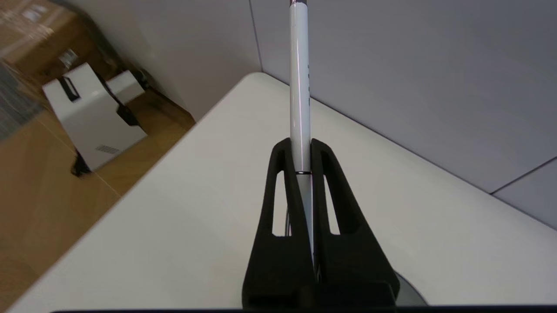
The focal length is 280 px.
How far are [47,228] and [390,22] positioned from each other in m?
1.57

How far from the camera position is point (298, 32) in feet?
0.44

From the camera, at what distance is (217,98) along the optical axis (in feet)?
2.53

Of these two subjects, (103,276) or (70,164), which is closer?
(103,276)

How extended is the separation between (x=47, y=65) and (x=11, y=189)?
2.144 ft

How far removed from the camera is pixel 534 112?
265 millimetres

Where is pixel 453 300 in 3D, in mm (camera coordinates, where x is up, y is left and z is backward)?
(-167, -203, -331)

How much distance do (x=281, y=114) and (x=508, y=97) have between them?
0.980 feet

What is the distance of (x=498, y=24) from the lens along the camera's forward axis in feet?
0.75

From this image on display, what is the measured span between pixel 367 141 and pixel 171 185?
1.009ft

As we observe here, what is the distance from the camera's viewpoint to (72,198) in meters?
1.31

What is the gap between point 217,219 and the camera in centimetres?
39.3

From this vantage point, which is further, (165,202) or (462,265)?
(165,202)

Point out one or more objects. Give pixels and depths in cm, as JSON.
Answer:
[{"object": "pen", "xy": [299, 78], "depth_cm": 12.8}]

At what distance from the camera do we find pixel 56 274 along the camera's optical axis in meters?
0.37

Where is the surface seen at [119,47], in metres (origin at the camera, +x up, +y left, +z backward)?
(0.521, 0.752, -1.284)

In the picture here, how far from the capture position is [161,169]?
1.428 feet

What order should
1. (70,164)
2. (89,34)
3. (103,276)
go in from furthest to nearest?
(70,164) > (89,34) > (103,276)
